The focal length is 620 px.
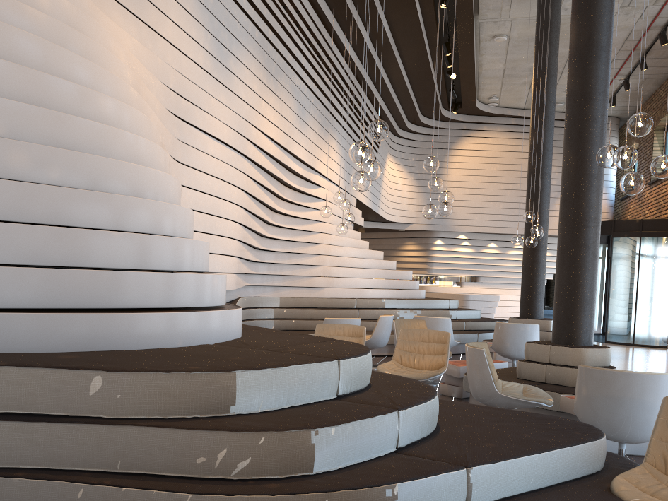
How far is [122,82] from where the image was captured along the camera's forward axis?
11.9 feet

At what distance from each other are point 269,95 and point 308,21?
237 centimetres

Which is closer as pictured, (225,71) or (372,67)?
(225,71)

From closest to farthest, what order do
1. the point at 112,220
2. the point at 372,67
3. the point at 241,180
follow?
the point at 112,220
the point at 241,180
the point at 372,67

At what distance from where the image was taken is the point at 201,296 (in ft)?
10.4

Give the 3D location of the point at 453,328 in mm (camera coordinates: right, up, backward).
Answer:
(2159, -1406, -11191)

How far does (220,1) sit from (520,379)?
4.55 m

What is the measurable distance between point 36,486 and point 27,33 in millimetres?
2061

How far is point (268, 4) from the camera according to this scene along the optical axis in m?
7.40

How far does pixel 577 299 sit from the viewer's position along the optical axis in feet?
19.0

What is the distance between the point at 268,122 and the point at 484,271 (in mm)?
13061

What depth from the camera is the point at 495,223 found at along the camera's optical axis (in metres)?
18.1

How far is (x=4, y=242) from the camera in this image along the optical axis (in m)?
2.56

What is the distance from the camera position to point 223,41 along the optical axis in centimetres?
614

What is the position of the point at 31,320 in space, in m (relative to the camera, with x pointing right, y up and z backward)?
(-1.20, -0.28, -2.46)

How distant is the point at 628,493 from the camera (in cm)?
259

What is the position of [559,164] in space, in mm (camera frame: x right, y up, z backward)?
(6457, 2444, -18220)

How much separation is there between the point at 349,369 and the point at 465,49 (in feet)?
38.1

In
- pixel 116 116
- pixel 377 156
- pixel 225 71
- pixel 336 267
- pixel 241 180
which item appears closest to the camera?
pixel 116 116

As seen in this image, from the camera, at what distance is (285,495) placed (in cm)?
198

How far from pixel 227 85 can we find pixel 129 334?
4070mm

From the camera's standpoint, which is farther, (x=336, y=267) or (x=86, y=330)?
(x=336, y=267)

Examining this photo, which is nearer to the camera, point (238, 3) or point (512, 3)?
point (238, 3)
